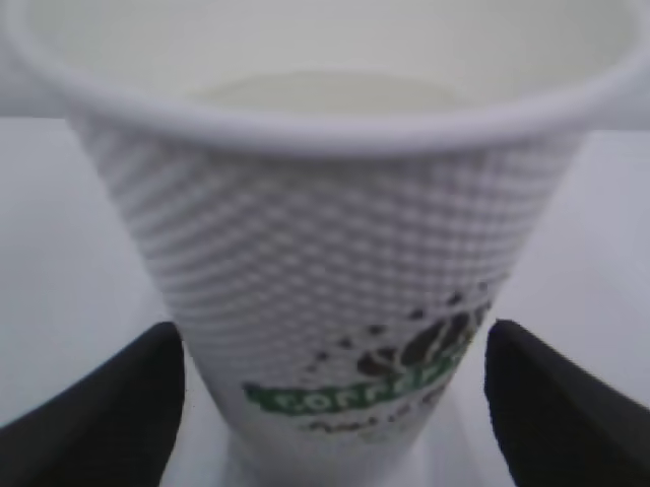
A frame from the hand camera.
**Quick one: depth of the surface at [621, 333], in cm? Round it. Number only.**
18

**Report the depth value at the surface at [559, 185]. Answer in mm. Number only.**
247

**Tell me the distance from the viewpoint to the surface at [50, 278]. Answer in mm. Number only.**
193

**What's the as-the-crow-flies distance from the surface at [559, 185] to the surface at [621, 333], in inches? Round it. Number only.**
4

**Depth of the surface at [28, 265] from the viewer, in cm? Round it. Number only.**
20

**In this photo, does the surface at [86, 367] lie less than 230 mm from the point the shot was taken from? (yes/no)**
yes

